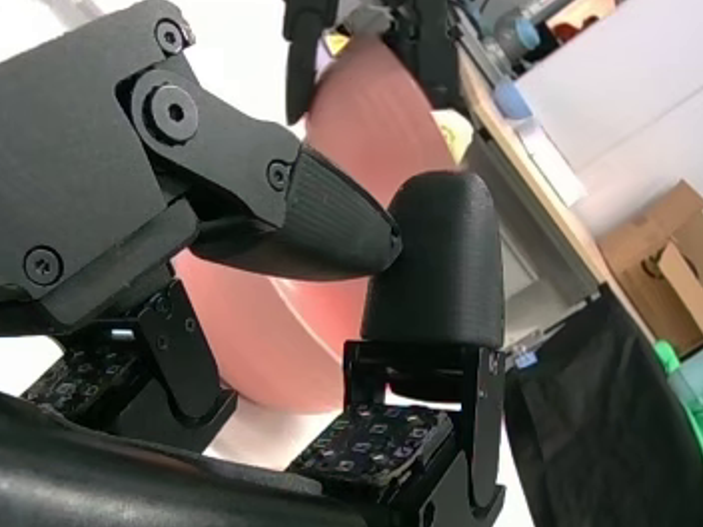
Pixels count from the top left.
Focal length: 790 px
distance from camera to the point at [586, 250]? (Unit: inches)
About 76.6 inches.
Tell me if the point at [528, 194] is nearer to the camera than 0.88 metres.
No.
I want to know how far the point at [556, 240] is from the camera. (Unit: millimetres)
About 2012 millimetres.
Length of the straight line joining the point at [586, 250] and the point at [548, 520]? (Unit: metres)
About 1.085 metres.
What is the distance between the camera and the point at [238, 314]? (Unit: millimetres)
About 314 millimetres.
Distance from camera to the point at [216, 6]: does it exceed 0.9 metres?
No.
